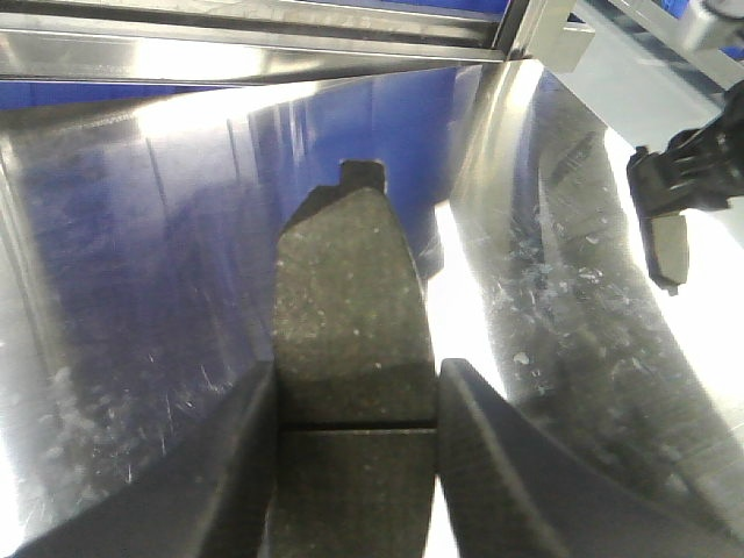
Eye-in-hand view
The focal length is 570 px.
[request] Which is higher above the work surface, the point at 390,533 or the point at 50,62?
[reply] point at 390,533
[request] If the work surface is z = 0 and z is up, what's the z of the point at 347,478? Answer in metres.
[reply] 0.207
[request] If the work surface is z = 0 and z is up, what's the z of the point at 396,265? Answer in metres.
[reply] 0.231
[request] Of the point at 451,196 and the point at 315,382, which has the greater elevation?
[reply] point at 315,382
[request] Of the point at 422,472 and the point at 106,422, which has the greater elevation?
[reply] point at 422,472
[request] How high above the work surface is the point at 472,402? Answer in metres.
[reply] 0.234
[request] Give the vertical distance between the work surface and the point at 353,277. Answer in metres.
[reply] 0.229
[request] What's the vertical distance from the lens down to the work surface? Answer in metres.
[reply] 0.313
